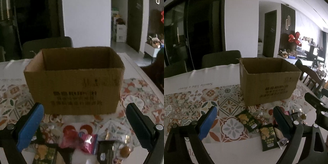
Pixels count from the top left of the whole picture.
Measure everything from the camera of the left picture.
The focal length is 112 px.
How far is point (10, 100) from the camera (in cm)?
35.0
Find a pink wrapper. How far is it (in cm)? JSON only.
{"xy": [88, 142], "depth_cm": 21.6}
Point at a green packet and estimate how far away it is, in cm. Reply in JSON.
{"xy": [44, 156], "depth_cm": 18.3}
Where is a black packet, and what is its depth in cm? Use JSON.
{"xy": [105, 155], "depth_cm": 19.0}
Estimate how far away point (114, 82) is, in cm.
24.2
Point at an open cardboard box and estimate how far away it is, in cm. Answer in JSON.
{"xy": [75, 86], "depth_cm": 24.6}
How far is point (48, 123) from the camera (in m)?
0.278
